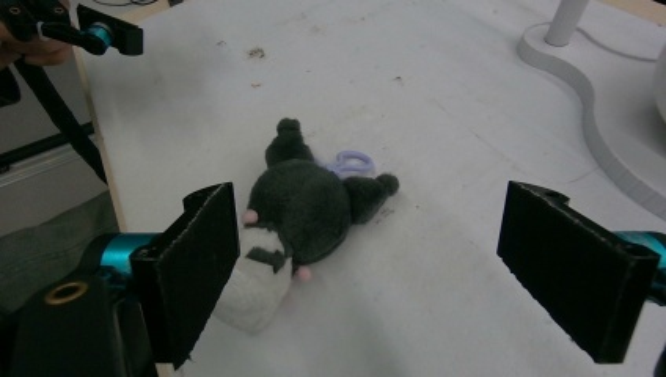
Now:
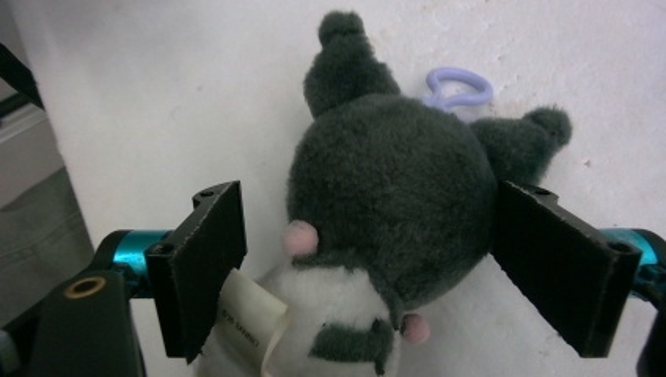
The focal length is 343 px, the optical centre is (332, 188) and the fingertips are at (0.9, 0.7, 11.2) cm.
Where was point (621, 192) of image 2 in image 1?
[430, 221]
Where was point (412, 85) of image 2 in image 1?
[332, 159]
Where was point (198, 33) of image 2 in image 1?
[212, 118]
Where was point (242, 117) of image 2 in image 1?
[231, 168]
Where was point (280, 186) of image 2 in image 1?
[246, 197]
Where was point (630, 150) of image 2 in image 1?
[439, 201]
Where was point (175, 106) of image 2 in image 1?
[191, 159]
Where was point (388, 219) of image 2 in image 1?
[288, 210]
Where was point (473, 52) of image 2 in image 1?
[369, 144]
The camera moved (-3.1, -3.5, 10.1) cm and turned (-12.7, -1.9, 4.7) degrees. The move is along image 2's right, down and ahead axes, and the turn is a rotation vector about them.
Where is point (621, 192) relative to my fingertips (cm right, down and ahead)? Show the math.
In image 1: (430, 221)
Lens distortion: small
Corrected for the turn = (430, 221) rotated by (12.7, 1.9, -4.7) degrees = (442, 136)
Parallax in x = 442 - 621 = -179 px
Pixels from centre = 442 - 332 = 110 px
Depth = (focal length * move right - pixels from centre * move ahead) / parallax = (343 * (-3.1) - 110 * 10.1) / (-179) = (-1063.3 - 1111) / (-179) = -2174.3 / (-179) = 12.1 cm
Right of the camera = (x - centre x) * depth / focal length = (621 - 332) * 12.1 / 343 = 10.2 cm
Down from the camera = (y - centre y) * depth / focal length = (192 - 188) * 12.1 / 343 = 0.1 cm
Offset = (right, down, depth) - fingertips = (10.2, 0.1, 12.1) - (0.9, 0.7, 11.2) = (9.3, -0.6, 0.9) cm
Between the fingers? no
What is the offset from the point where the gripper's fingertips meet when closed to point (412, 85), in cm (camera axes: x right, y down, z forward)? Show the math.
In image 1: (332, 159)
Lens distortion: small
Corrected for the turn = (332, 159) rotated by (12.7, 1.9, -4.7) degrees = (338, 79)
Parallax in x = 338 - 412 = -74 px
Pixels from centre = 338 - 332 = 6 px
Depth = (focal length * move right - pixels from centre * move ahead) / parallax = (343 * (-3.1) - 6 * 10.1) / (-74) = (-1063.3 - 60.6) / (-74) = -1123.9 / (-74) = 15.2 cm
Right of the camera = (x - centre x) * depth / focal length = (412 - 332) * 15.2 / 343 = 3.5 cm
Down from the camera = (y - centre y) * depth / focal length = (85 - 188) * 15.2 / 343 = -4.6 cm
Offset = (right, down, depth) - fingertips = (3.5, -4.6, 15.2) - (0.9, 0.7, 11.2) = (2.6, -5.3, 4.0) cm
Between the fingers? no
